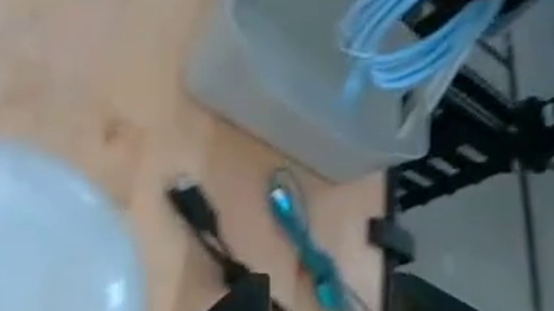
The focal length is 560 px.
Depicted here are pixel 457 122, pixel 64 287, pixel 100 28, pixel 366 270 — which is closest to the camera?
pixel 64 287

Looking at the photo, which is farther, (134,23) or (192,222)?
(134,23)

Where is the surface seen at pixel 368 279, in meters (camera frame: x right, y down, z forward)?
(0.079, 0.107, 0.473)

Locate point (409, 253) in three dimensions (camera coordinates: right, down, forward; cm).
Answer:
(12.3, 9.2, 51.1)

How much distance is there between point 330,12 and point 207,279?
0.881 feet

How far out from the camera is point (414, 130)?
50.0 cm

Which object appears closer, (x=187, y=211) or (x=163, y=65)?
(x=187, y=211)

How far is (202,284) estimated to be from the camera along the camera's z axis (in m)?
0.37

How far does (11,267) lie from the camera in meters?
0.15

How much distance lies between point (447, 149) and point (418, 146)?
25.0cm

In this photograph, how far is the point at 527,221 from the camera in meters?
2.48

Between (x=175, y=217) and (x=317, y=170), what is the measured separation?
146 millimetres

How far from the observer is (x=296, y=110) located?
412 mm

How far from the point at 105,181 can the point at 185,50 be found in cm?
13.9

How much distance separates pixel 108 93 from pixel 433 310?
34.1 centimetres

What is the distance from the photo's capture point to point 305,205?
1.510 feet

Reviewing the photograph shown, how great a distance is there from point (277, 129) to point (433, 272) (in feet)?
5.44

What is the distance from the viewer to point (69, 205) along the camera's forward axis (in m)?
0.17

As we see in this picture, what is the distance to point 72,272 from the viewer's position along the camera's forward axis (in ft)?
0.52

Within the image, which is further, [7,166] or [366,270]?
[366,270]

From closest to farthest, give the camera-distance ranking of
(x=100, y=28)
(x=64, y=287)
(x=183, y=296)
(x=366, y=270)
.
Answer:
(x=64, y=287) < (x=183, y=296) < (x=100, y=28) < (x=366, y=270)

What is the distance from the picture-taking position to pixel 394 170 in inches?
21.93

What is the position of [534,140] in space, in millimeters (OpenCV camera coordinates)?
(329, -18, 710)
